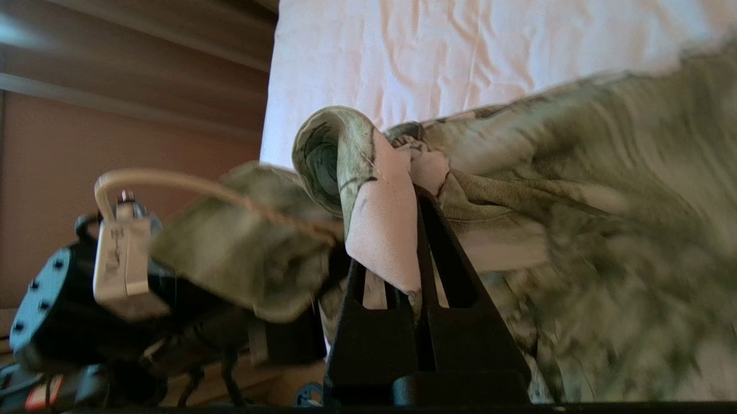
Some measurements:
1. Can you tell how far point column 135, row 90 is from the camera? In centimeters, please. Roughly is fine. Tell me briefly.
Point column 135, row 90 sits about 124 centimetres away.
2. How far does the camera sit from point column 405, row 33? In centimeters, please. Roughly is fine. Tell me briefly.
The depth is 59 centimetres.
3. Depth of point column 297, row 19 from the viewer? In centimeters, please. Roughly is fine. Tell me briefly.
80 centimetres from the camera.
